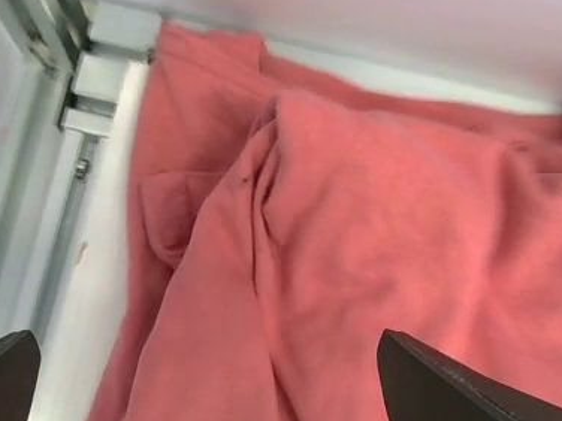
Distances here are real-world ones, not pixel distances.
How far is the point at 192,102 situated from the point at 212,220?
7.7 cm

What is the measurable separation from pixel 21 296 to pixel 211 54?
14.1 cm

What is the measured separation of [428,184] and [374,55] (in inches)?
4.44

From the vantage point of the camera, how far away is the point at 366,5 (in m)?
0.289

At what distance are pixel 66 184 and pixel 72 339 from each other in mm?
74

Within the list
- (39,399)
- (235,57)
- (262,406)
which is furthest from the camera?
(235,57)

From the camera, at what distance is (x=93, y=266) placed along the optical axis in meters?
0.264

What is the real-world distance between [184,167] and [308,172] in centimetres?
7.2

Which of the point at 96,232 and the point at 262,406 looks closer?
the point at 262,406

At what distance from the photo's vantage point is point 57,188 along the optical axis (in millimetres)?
275

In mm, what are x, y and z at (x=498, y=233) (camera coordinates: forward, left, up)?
(231, -79, -9)

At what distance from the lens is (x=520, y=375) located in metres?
0.218

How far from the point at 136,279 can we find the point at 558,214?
6.48 inches

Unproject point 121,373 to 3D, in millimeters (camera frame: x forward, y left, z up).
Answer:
(228, 64, -66)

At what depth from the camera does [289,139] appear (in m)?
0.208

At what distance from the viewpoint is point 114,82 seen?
0.287 metres

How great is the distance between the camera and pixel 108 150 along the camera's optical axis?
0.275 metres

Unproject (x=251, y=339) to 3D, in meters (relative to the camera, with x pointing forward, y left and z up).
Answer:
(0.203, 0.011, -0.045)

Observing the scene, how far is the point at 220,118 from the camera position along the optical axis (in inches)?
10.50

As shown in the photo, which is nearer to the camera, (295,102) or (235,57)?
(295,102)

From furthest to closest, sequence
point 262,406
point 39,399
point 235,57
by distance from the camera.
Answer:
point 235,57 → point 39,399 → point 262,406

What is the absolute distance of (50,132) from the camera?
0.942 feet

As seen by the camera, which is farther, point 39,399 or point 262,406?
point 39,399
